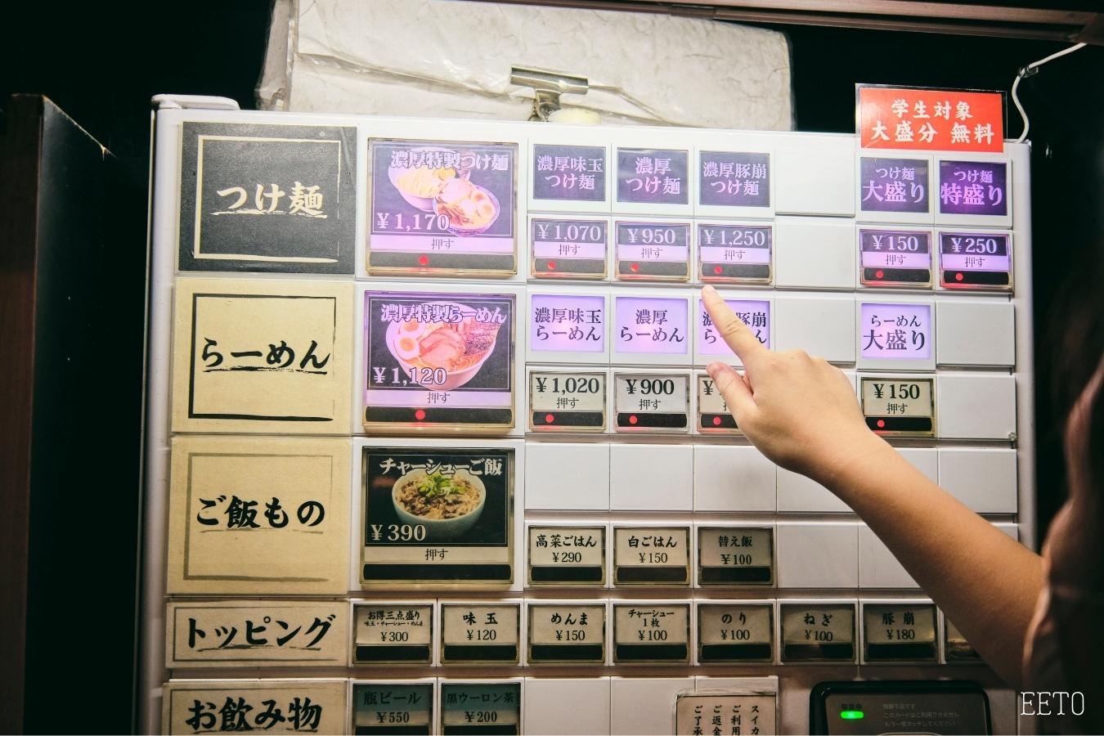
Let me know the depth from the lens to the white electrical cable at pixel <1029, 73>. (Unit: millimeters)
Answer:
Roughly 615 millimeters from the viewpoint.
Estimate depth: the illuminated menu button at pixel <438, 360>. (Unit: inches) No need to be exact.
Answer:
Estimated at 21 inches.
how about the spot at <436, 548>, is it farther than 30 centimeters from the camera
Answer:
yes
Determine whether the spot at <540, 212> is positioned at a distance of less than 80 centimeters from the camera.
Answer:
yes
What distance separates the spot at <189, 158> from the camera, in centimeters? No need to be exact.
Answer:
I'd estimate 52 centimeters.
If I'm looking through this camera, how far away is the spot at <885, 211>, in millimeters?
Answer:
Close to 548 millimeters.
